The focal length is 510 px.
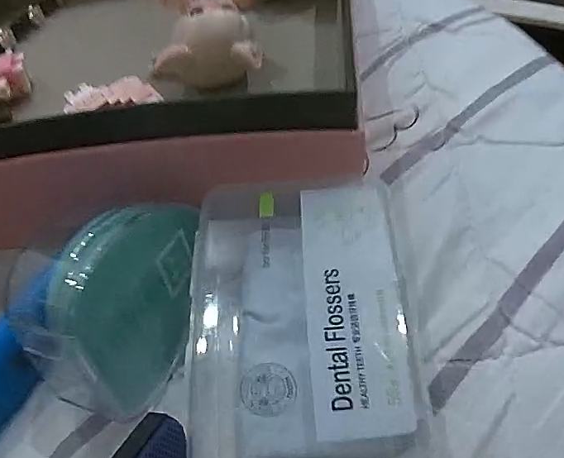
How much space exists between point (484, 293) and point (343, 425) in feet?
0.247

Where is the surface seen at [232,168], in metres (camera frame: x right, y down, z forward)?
(-0.016, -0.019, 0.158)

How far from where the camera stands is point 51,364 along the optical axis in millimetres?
126

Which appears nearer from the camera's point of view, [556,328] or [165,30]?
[556,328]

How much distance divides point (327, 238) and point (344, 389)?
4.4 centimetres

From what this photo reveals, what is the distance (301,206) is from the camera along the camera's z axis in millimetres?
148

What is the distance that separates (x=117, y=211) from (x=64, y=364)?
49 mm

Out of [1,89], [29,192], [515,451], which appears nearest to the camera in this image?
[515,451]

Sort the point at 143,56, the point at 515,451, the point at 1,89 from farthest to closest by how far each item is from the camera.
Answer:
the point at 143,56 > the point at 1,89 > the point at 515,451

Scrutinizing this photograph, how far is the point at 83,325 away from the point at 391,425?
0.268 feet

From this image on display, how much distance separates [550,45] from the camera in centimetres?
93.7

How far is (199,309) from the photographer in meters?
0.137

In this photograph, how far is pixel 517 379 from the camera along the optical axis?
0.445 ft

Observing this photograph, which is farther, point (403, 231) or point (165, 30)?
point (165, 30)

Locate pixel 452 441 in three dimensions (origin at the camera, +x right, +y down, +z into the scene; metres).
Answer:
(0.046, 0.059, 0.127)

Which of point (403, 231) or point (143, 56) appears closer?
point (403, 231)

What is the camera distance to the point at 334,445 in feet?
0.344

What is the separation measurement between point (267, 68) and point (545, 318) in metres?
0.172

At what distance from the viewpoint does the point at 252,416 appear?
11.5 cm

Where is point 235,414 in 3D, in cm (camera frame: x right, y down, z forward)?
(-1.2, 4.4, 11.7)

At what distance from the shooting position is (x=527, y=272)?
158mm

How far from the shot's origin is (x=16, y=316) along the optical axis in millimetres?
126

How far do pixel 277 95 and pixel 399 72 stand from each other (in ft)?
0.384
